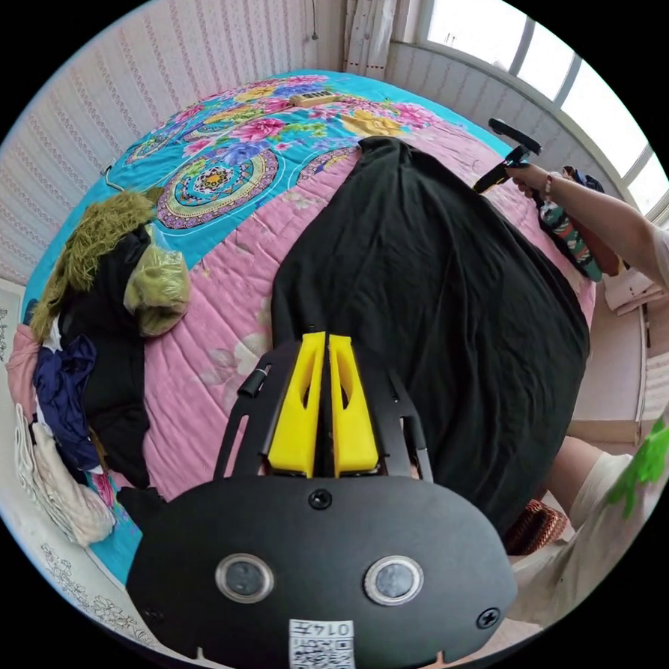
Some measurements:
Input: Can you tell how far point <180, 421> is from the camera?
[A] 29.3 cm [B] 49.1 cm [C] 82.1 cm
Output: A
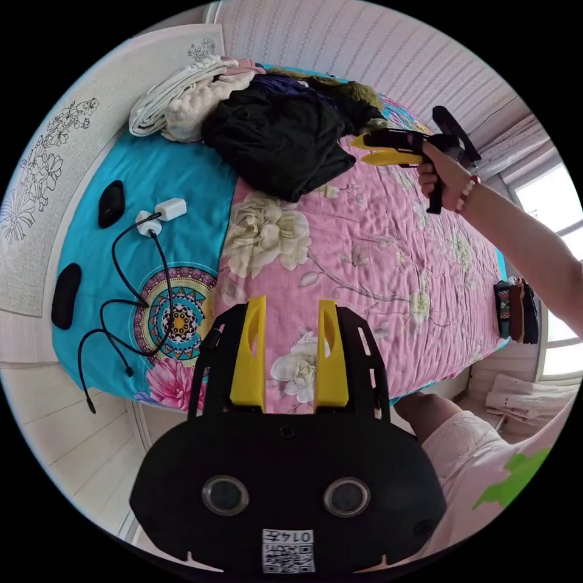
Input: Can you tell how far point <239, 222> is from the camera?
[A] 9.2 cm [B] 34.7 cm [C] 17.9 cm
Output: B
